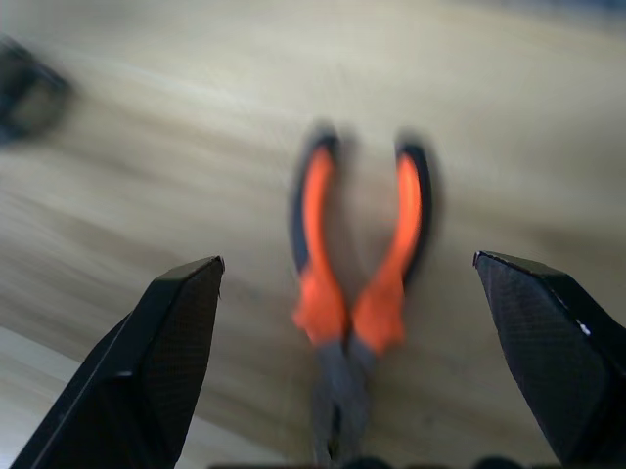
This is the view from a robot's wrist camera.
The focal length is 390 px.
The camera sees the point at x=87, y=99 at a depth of 19.9 cm.
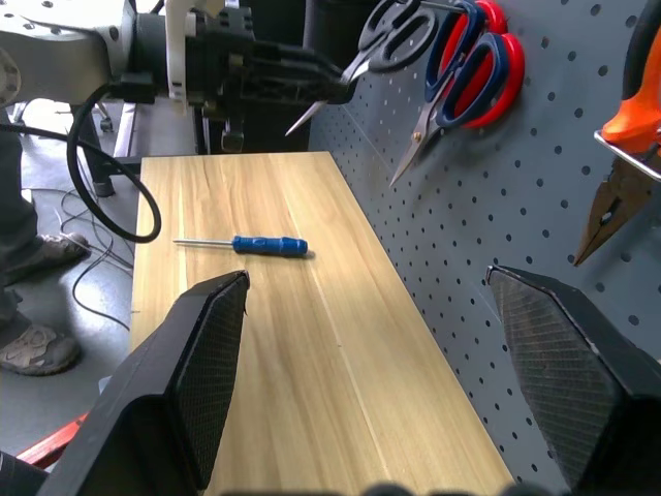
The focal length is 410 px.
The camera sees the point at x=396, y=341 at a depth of 41.0 cm.
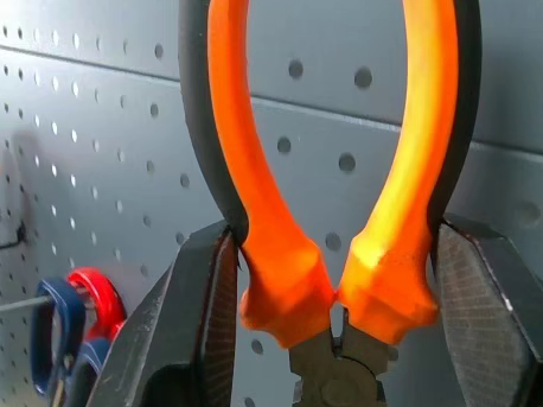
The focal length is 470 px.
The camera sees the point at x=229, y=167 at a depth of 8.2 cm.
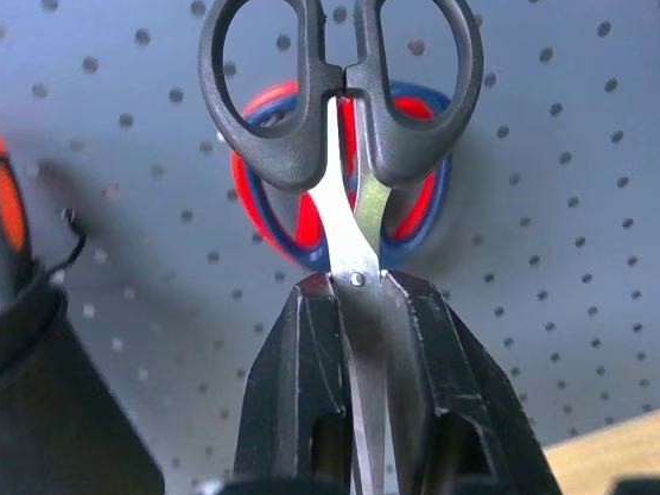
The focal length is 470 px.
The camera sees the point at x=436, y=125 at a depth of 9.7 cm.
